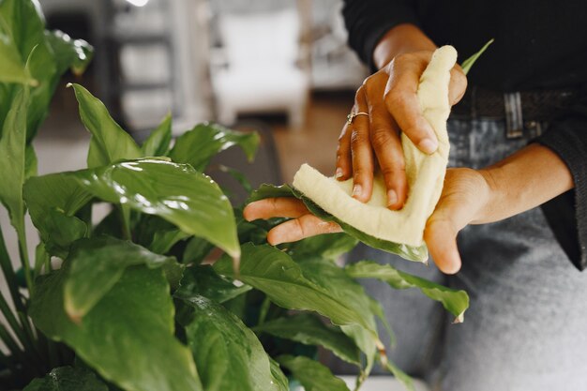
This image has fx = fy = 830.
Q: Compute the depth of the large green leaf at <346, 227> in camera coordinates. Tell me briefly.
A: The large green leaf at <346, 227> has a depth from the camera of 64.7cm.
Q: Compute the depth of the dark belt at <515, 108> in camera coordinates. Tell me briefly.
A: The dark belt at <515, 108> has a depth from the camera of 84.8cm.
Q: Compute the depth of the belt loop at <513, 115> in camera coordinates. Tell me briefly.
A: The belt loop at <513, 115> has a depth from the camera of 85.1cm.
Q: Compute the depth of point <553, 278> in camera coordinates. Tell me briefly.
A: Point <553, 278> has a depth from the camera of 84.4cm.
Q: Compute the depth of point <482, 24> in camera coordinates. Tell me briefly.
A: Point <482, 24> has a depth from the camera of 86.2cm.
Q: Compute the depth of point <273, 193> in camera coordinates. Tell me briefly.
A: Point <273, 193> has a depth from the camera of 67.9cm.
